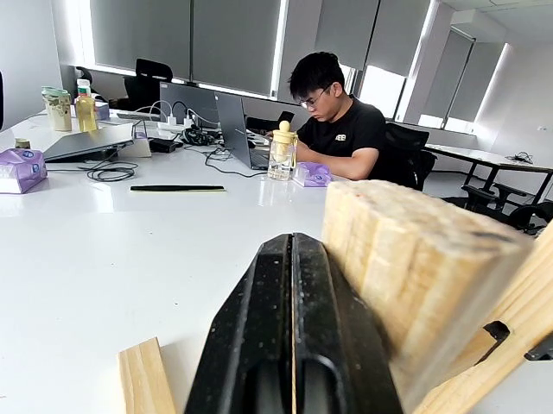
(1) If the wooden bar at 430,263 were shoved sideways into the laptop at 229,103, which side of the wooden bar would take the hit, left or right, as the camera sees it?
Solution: Left
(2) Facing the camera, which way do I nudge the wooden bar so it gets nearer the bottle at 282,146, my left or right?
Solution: Right
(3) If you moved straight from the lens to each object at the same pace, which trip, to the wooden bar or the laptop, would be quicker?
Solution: The wooden bar
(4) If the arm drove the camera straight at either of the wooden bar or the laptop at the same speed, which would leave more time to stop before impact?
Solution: The laptop
